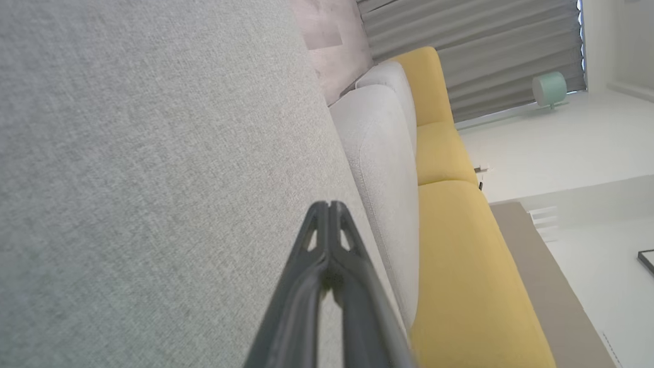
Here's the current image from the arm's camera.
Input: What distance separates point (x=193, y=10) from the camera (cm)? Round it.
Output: 20
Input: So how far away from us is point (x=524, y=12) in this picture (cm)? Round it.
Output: 295
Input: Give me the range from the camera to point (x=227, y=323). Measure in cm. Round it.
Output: 16
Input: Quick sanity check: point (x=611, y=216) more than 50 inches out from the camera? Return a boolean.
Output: true
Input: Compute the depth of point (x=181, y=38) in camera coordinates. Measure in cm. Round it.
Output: 18
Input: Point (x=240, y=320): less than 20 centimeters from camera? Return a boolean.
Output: true
